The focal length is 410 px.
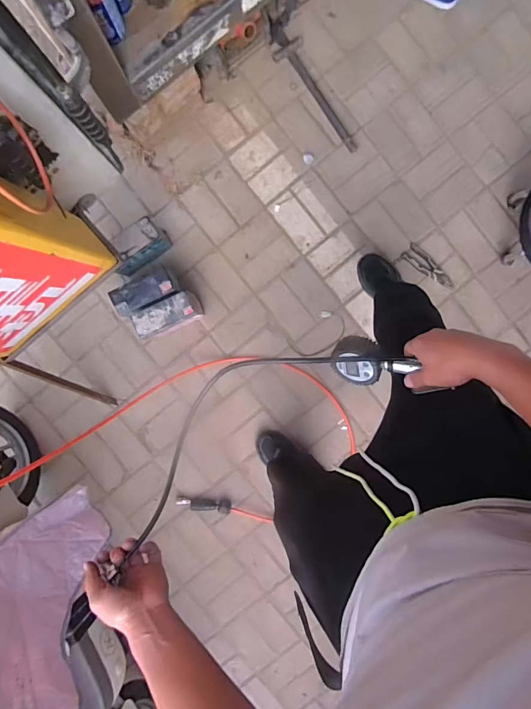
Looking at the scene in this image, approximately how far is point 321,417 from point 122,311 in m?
0.691

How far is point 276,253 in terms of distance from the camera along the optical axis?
4.282 ft

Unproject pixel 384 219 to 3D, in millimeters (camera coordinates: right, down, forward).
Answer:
(375, -426, 1300)

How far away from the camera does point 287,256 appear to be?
130.6 cm

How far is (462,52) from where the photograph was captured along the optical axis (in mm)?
1261

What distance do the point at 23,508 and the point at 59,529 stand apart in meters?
0.246

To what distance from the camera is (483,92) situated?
1.272m

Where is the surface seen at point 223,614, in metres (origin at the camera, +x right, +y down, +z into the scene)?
(-0.142, 0.871, 1.381)

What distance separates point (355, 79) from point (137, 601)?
4.729ft

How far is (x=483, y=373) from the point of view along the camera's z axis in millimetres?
454

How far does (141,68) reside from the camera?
3.312 feet

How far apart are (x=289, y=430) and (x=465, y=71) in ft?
4.079

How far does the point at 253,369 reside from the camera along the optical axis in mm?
1327

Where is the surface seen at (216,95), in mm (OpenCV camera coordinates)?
(-154, -807, 1282)

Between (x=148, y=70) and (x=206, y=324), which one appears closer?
(x=148, y=70)

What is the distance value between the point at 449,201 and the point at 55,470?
1529 mm

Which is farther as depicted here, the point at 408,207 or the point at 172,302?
the point at 408,207

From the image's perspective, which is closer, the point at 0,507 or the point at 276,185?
the point at 0,507

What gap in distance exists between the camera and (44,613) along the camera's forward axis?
86.9cm

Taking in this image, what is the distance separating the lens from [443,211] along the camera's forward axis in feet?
4.263

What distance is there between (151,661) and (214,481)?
0.896m
